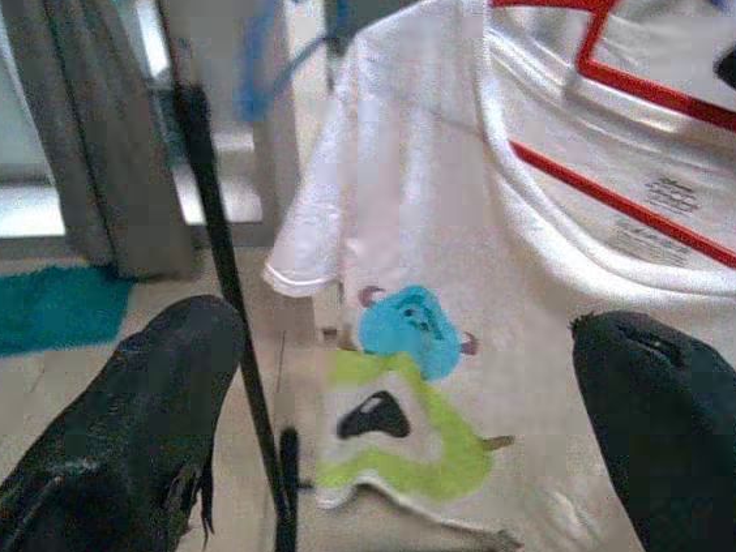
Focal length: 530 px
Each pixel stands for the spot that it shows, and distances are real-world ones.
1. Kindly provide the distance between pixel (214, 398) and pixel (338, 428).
~52.1 cm
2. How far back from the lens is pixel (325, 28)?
Its depth is about 90.3 cm.
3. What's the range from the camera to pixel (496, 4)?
Maybe 27.5 cm.
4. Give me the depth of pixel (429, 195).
Its depth is about 37.2 cm.
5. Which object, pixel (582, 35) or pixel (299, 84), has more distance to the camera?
The farther one is pixel (299, 84).
